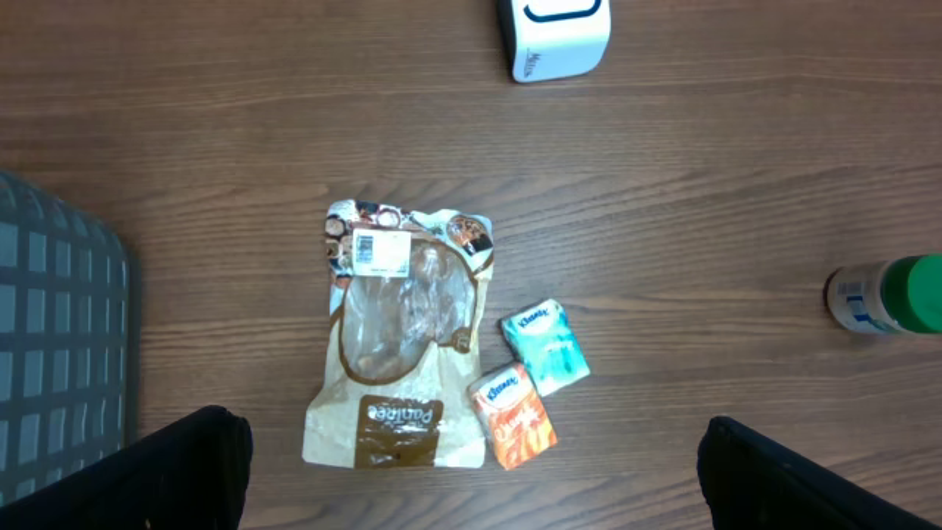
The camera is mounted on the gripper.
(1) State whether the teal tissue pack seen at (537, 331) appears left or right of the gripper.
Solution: right
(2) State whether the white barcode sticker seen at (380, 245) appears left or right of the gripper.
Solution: left
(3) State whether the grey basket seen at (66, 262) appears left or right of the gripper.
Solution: left
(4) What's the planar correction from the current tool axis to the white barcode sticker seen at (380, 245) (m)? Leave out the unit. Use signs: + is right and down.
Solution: [-0.080, 0.092]
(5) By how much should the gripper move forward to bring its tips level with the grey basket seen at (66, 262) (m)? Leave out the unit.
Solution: 0.208
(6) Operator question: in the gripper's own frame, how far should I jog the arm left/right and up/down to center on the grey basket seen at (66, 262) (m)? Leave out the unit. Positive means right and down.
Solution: [-0.266, 0.062]
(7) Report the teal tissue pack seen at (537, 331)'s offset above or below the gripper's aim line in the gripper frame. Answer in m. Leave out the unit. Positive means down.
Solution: 0.160
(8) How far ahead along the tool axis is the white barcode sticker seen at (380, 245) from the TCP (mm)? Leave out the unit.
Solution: 305
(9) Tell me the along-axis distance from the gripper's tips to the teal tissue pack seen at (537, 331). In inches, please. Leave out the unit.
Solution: 10.8
